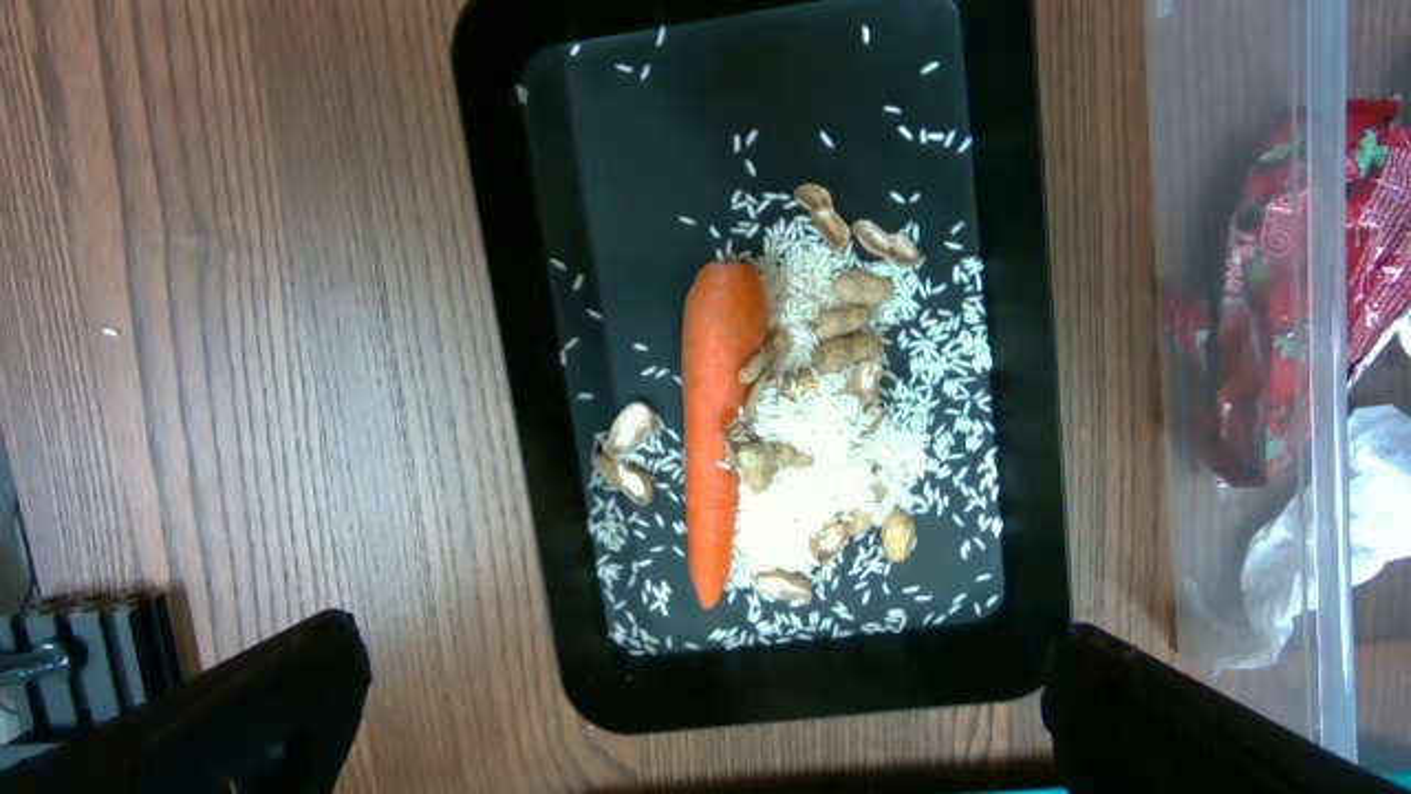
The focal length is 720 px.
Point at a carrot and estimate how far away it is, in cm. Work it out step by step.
Position in the image: (719, 431)
Endpoints: (724, 263), (724, 587)
Size in the image = 587 - 263 = 324 px
True size ≈ 12.8 cm
Depth = focal length × true size / size in the image = 720 × 12.8 / 324 = 28.4 cm
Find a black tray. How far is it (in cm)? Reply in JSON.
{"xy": [525, 331], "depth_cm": 28.3}
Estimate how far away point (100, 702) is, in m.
0.301
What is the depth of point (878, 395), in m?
0.281
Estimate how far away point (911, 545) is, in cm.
29.1
